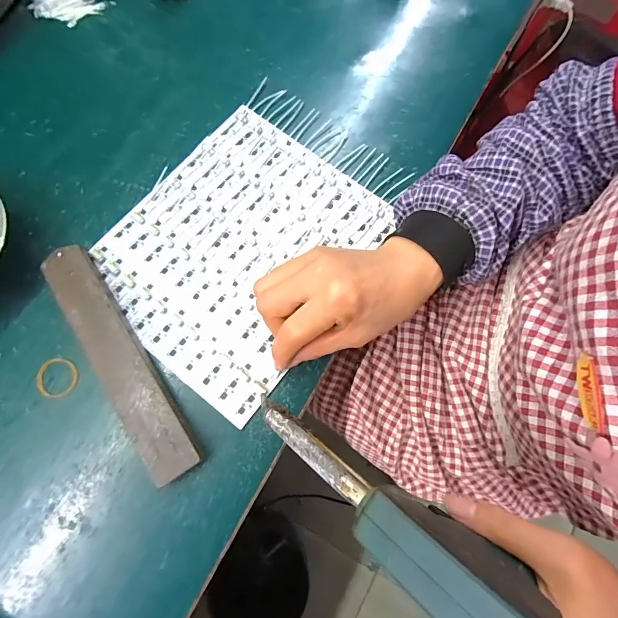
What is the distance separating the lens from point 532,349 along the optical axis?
0.804 feet

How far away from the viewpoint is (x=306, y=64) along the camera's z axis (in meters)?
0.37

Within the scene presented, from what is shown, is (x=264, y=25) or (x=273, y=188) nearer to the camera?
(x=273, y=188)

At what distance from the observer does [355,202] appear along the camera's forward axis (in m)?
0.33

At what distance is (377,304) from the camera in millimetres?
234

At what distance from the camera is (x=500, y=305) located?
336mm

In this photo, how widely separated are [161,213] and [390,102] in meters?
0.25

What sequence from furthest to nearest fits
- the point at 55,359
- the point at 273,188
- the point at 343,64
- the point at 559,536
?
the point at 343,64 → the point at 273,188 → the point at 55,359 → the point at 559,536

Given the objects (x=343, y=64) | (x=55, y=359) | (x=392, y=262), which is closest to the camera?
(x=392, y=262)

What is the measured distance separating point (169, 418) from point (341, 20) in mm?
429

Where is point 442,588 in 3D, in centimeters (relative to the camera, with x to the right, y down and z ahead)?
(5.5, 11.4, 14.8)

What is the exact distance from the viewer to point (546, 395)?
228mm

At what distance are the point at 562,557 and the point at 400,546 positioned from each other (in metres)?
0.09

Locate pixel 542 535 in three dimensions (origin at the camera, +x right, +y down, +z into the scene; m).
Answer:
(0.123, 0.119, 0.190)

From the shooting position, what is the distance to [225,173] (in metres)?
0.33

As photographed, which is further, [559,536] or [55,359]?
[55,359]

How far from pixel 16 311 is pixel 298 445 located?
258mm

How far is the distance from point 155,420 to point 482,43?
47.9 cm

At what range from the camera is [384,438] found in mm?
365

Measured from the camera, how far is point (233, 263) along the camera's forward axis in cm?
31.0

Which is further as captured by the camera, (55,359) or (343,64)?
(343,64)

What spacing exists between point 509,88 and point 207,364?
2.356 ft

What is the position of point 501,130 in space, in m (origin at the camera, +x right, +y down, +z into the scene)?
(0.164, -0.152, 0.308)
